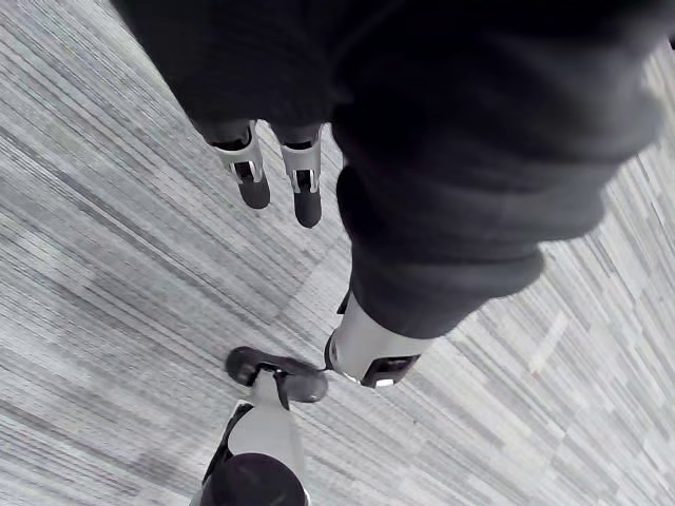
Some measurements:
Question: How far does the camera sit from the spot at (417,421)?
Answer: Roughly 74.6 centimetres.

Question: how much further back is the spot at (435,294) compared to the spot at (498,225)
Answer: Roughly 2.1 centimetres.

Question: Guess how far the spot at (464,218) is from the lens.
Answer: Roughly 6.8 centimetres.

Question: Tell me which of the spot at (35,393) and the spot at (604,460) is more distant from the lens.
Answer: The spot at (604,460).

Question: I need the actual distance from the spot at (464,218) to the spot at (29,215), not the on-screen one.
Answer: Roughly 63.7 centimetres.

